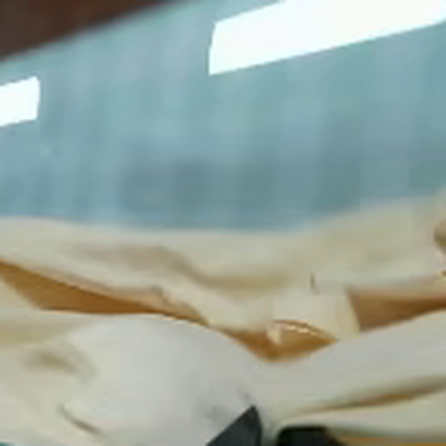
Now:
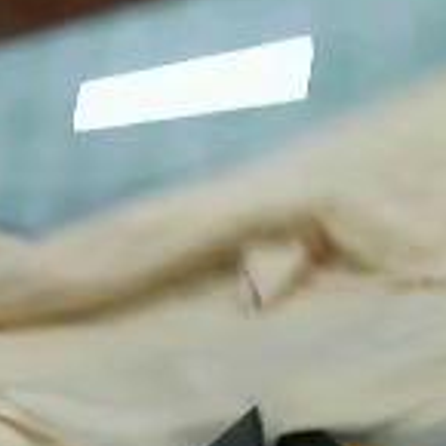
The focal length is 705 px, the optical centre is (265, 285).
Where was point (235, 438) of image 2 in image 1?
on the gripper
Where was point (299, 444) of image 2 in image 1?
on the gripper
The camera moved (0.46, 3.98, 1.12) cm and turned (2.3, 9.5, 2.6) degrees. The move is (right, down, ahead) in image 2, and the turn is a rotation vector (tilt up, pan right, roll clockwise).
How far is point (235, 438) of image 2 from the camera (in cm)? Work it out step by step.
In image 1: it moves with the camera, so can't triangulate
Estimated depth: about 16.9 cm
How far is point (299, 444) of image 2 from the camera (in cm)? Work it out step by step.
In image 1: it moves with the camera, so can't triangulate
Estimated depth: about 16.5 cm
